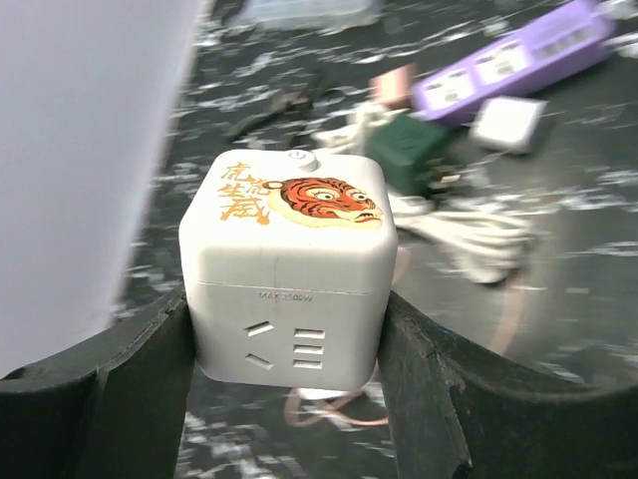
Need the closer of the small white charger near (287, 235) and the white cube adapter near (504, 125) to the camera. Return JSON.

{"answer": "small white charger"}

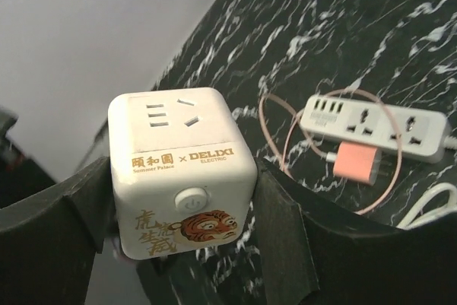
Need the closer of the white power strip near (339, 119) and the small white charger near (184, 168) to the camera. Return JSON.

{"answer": "small white charger"}

